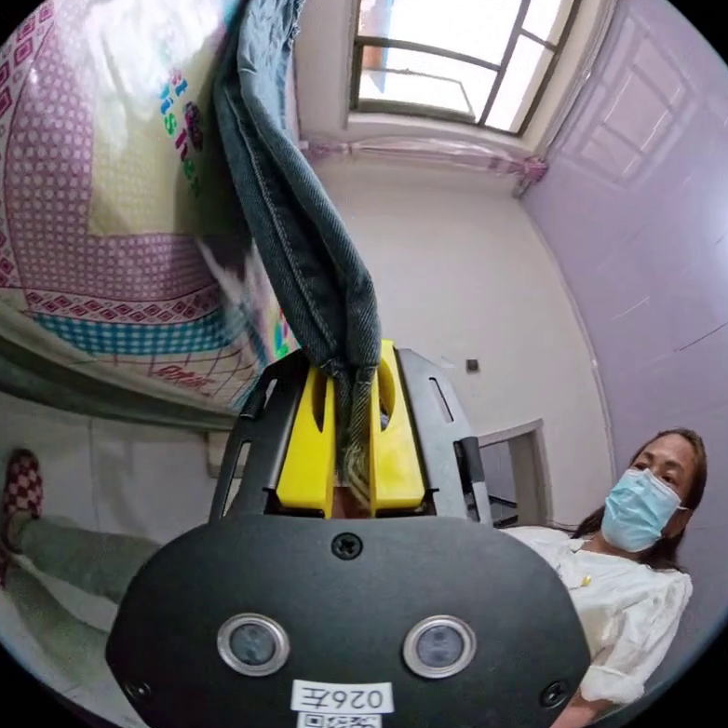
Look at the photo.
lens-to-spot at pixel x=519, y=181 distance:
6.6 feet
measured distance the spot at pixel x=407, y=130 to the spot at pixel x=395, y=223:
2.7 feet
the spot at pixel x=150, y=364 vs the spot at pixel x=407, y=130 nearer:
the spot at pixel x=150, y=364
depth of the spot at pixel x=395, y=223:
6.4 feet
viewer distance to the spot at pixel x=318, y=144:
5.0 feet
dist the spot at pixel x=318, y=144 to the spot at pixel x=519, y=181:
6.7 feet
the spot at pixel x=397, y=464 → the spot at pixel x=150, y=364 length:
0.7 feet
